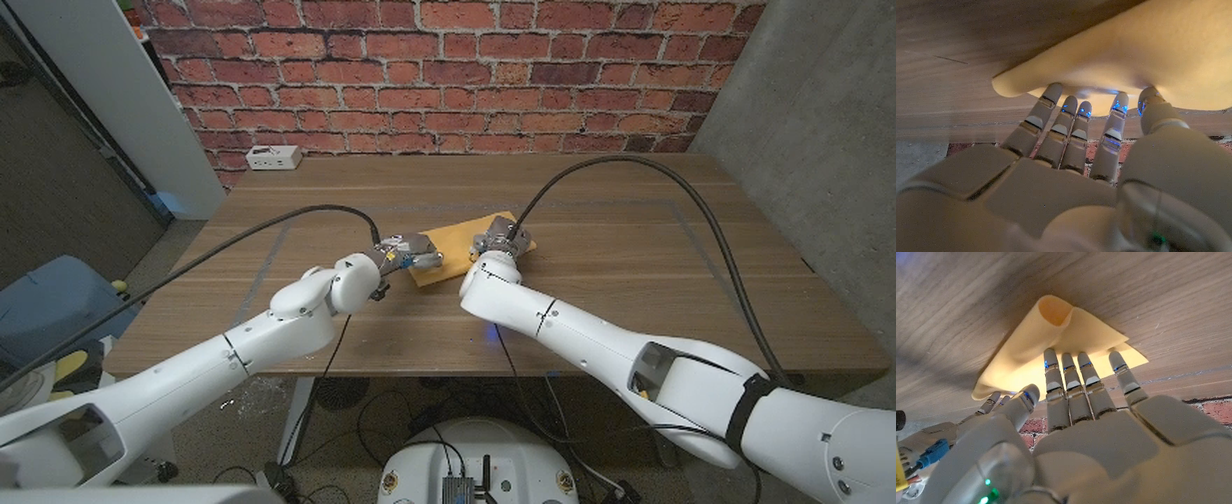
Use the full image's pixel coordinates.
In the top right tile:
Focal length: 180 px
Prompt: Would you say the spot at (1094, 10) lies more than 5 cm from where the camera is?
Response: Yes.

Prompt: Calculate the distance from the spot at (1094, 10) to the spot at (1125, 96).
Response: 7.1 cm.

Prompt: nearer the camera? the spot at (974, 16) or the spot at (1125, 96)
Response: The spot at (974, 16).

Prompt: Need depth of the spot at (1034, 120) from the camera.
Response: 11.4 cm.

